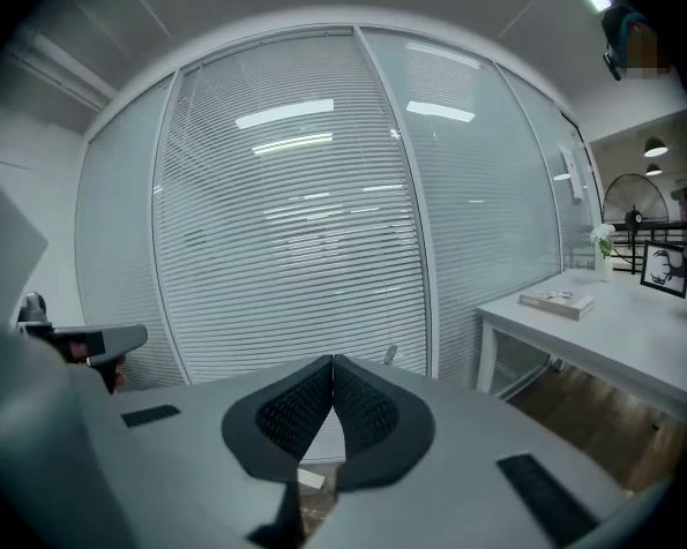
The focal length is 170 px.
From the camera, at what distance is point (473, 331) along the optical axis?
1.952 feet

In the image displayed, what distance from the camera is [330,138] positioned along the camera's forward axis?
495mm

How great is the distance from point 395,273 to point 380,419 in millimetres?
524

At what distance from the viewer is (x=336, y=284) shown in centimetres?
54.5

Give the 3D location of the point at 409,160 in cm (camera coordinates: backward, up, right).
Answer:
(-51.5, 38.8, 22.7)

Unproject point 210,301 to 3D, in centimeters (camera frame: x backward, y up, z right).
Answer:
(-51.0, -9.5, -46.0)

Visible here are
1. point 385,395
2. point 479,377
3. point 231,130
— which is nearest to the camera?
point 385,395

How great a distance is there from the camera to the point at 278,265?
52.3 centimetres

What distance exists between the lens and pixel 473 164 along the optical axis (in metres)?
0.534

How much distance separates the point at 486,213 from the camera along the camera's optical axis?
55.6cm

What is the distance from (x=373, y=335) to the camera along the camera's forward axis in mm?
572

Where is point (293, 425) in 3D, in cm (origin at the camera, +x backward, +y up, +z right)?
(-6.6, -7.3, -2.3)

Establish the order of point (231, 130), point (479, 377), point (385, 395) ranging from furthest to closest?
point (479, 377) → point (231, 130) → point (385, 395)

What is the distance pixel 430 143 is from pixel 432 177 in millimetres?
141

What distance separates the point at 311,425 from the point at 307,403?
0.019 metres

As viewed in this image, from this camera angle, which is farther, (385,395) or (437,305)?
(437,305)

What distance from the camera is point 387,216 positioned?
53.8 centimetres

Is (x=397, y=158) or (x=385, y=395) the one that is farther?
(x=397, y=158)

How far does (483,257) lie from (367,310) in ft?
1.620

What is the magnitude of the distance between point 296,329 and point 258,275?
0.707ft

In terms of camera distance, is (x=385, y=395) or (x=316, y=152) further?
(x=316, y=152)

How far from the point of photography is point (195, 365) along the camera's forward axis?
1.704 ft

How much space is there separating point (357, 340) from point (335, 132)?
0.718m
